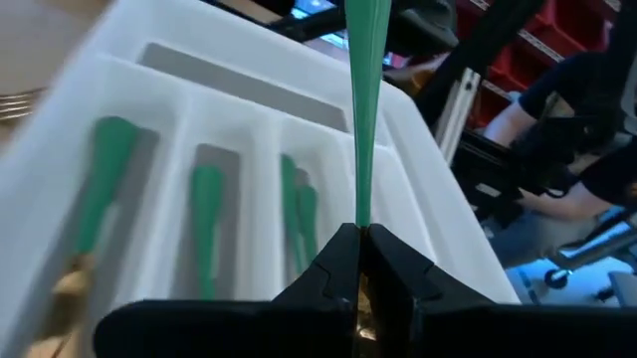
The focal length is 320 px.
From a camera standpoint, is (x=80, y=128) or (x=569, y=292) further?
(x=569, y=292)

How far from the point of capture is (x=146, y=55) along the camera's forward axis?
0.914 ft

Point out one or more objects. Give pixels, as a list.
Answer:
- blurred person [571,203]

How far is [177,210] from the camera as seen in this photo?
7.66 inches

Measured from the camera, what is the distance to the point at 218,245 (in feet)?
0.65

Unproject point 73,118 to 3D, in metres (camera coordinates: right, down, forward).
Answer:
(-0.134, -0.034, 0.173)

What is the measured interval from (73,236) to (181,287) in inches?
2.33

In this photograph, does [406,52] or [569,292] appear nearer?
[406,52]

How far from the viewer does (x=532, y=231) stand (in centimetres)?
106.2

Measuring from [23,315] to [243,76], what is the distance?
0.858ft

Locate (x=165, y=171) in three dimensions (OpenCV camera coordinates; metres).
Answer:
(-0.088, -0.006, 0.182)

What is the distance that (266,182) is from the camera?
21.3cm

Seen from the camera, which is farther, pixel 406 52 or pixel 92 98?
pixel 406 52

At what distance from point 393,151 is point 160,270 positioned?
213 mm

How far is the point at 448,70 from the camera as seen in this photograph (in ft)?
1.24

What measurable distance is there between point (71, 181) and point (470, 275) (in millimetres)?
285

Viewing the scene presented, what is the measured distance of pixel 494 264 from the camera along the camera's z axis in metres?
0.25

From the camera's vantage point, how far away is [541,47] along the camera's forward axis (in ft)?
5.58
